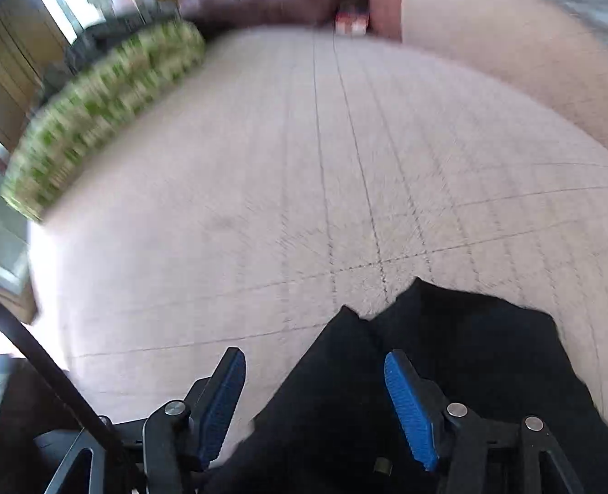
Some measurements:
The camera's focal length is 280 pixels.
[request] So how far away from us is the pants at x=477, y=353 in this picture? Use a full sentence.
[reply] Relative to the camera, the pants at x=477, y=353 sits at a depth of 134 mm.
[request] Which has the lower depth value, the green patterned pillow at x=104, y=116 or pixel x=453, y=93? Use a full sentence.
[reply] Comparing the green patterned pillow at x=104, y=116 with pixel x=453, y=93, the nearer to the camera is pixel x=453, y=93.
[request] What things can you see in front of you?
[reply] I can see a dark piece of cloth, a pale quilted cover, a patterned pillow and my two gripper fingers.
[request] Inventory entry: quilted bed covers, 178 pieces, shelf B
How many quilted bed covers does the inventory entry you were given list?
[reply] 178 pieces
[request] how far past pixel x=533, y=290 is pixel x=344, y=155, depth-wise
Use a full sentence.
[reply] From the viewpoint, pixel x=344, y=155 is farther than pixel x=533, y=290 by approximately 94 mm.
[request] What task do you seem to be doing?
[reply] I seem to be handling a piece of dark cloth on a bed, perhaps to fold it or pick it up.
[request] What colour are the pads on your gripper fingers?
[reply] Blue
